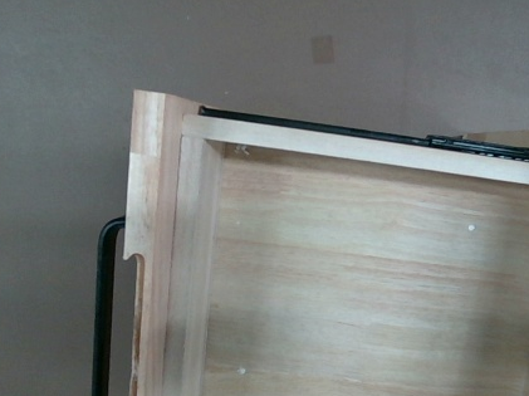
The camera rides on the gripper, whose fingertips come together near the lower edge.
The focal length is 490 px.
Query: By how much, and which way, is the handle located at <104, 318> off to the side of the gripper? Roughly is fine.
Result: left 14 centimeters
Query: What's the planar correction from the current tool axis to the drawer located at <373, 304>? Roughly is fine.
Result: right 5 centimeters, then down 4 centimeters
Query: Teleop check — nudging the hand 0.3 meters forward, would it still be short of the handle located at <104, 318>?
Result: nope
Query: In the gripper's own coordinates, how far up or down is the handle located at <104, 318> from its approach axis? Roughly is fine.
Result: down 3 centimeters
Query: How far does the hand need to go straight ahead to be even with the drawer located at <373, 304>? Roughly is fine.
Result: 22 centimeters
